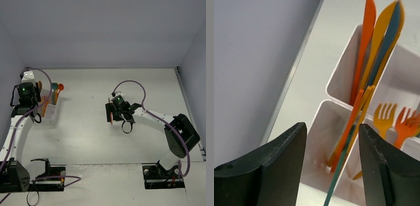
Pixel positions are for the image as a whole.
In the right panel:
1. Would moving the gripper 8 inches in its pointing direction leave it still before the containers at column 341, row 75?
no
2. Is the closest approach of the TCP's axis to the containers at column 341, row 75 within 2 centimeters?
no
